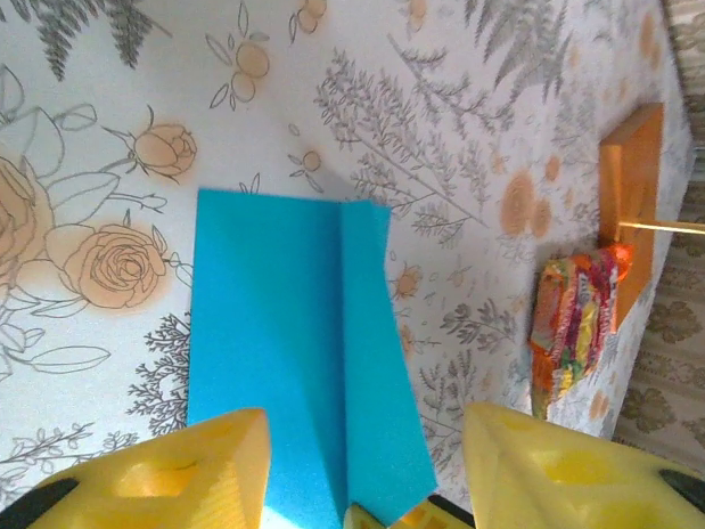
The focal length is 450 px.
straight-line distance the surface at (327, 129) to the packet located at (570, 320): 26.2 centimetres.
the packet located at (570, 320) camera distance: 34.4 centimetres.
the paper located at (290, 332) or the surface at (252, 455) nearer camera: The surface at (252, 455).
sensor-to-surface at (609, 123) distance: 39.6 centimetres.
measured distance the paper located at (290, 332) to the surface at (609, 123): 36.9 centimetres.
